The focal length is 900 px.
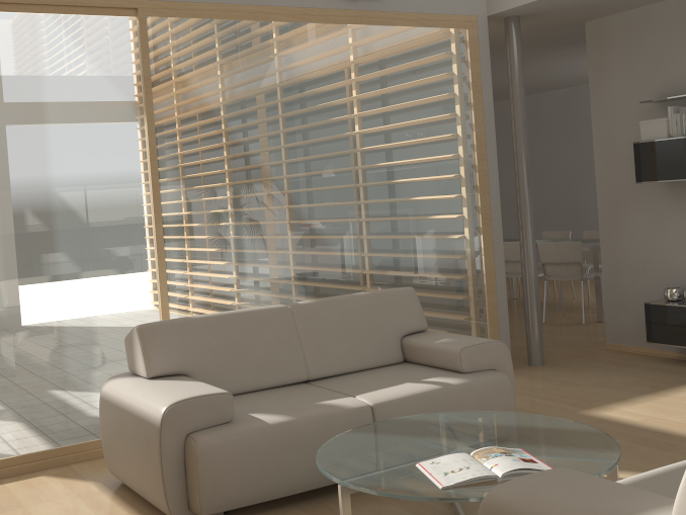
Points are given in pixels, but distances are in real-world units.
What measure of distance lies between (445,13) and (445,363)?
2.88 metres

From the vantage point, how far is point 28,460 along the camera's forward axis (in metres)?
5.05

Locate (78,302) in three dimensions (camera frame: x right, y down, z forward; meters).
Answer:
(-1.54, 0.26, 5.19)

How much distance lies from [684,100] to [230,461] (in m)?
4.57

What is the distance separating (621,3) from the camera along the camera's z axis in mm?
6723

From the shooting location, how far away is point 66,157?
5.13 m

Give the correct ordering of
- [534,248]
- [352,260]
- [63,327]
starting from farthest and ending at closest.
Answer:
[534,248] > [352,260] > [63,327]

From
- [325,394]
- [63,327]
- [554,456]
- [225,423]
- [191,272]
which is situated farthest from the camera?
[191,272]

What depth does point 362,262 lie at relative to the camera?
20.4 feet

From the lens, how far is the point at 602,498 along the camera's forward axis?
7.95 feet

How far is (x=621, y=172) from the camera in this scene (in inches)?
286

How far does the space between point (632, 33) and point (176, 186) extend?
3.86m

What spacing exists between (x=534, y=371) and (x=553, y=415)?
4.29ft

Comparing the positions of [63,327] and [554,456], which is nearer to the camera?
[554,456]

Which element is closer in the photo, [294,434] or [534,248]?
[294,434]

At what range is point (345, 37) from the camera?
6109 mm

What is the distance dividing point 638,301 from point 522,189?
4.39 feet

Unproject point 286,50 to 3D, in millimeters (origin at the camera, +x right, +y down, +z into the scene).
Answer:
(-371, -1371, 5865)

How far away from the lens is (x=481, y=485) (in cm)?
322

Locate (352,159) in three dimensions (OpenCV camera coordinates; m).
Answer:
(0.06, -0.68, 6.16)

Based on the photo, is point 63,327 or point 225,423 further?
point 63,327

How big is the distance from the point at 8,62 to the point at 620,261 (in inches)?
194

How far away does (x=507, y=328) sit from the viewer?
22.7ft
